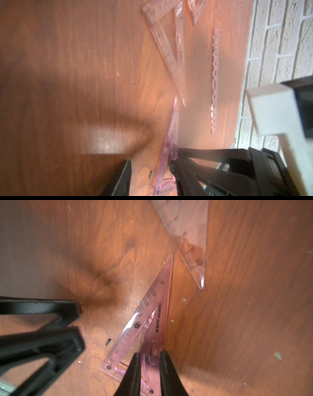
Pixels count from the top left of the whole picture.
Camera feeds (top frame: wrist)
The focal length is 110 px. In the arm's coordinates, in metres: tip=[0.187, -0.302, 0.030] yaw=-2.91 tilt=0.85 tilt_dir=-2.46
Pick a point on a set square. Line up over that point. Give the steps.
Set square: pixel (170, 135)
Going straight down, the gripper lands at: (142, 153)
Gap right in the image ≈ 0.047 m
Gap up in the image ≈ 0.002 m
Image right, in the arm's axes = (cos(yaw), sin(yaw)) = (cos(-2.91), sin(-2.91)) = (-0.973, -0.230)
Image up, in the arm's axes = (-sin(yaw), cos(yaw)) = (0.230, -0.973)
Move = gap right * image right + gap up * image up = 0.047 * (-0.973, -0.230) + 0.002 * (0.230, -0.973) = (-0.045, -0.013) m
Target = tip + move = (0.187, -0.302) + (-0.045, -0.013) = (0.142, -0.315) m
Distance to move = sqrt((-0.045)^2 + (-0.013)^2) = 0.047 m
Lined up already (within 0.02 m)? 0.047 >= 0.02, so no
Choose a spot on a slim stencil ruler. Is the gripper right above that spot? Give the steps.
Slim stencil ruler: pixel (215, 79)
Going straight down, the gripper lands at: (142, 153)
Gap right in the image ≈ 0.193 m
Gap up in the image ≈ 0.071 m
Image right, in the arm's axes = (cos(yaw), sin(yaw)) = (cos(-2.91), sin(-2.91)) = (-0.973, -0.230)
Image up, in the arm's axes = (-sin(yaw), cos(yaw)) = (0.230, -0.973)
Move = gap right * image right + gap up * image up = 0.193 * (-0.973, -0.230) + 0.071 * (0.230, -0.973) = (-0.171, -0.113) m
Target = tip + move = (0.187, -0.302) + (-0.171, -0.113) = (0.016, -0.415) m
Distance to move = sqrt((-0.171)^2 + (-0.113)^2) = 0.205 m
Lined up (within 0.02 m)? 0.205 >= 0.02, so no
